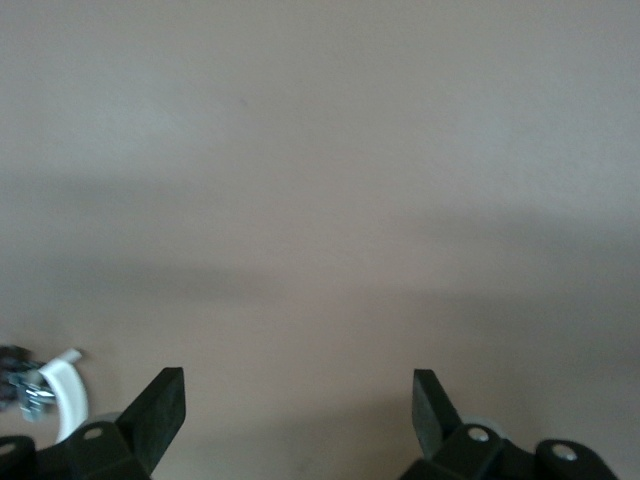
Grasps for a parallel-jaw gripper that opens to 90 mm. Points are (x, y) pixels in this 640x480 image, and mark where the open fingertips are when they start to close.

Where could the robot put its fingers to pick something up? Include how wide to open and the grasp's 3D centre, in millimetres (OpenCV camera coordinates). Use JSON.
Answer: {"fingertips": [[61, 348], [82, 423]], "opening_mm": 88, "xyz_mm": [-265, 150, 405]}

